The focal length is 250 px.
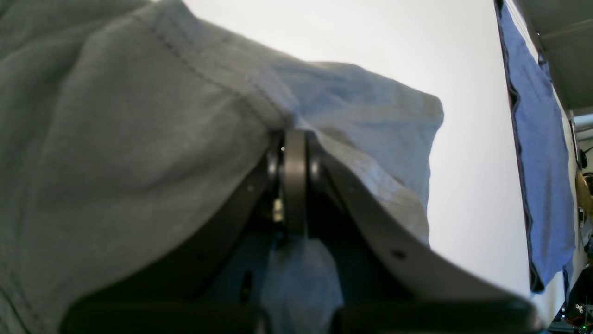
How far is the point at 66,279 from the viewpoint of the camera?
0.275 feet

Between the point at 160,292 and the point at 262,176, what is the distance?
0.156 ft

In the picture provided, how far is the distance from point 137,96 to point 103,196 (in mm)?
40

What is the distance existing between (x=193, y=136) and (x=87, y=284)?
0.063m

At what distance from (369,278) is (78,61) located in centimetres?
12.0

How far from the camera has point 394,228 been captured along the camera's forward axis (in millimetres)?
65

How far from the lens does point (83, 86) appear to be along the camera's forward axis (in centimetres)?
8.9

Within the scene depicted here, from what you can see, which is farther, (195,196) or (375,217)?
(195,196)

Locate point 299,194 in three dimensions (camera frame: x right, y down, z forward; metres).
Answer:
(0.001, 0.010, 0.094)

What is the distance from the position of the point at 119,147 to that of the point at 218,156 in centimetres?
3.6

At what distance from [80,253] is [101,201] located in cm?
1.8

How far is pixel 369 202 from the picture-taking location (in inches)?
2.93

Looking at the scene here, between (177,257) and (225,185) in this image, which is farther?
(225,185)

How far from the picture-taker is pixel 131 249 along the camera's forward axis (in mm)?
92

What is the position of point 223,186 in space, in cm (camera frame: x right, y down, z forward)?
(-3.1, 0.8, 11.0)

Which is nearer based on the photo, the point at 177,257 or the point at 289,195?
the point at 177,257

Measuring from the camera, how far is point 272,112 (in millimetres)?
116

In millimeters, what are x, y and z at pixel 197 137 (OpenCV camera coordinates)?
(-42, -13, 107)

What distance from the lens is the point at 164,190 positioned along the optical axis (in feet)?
0.332

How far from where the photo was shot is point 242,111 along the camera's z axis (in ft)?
0.371

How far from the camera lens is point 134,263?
9.2 centimetres
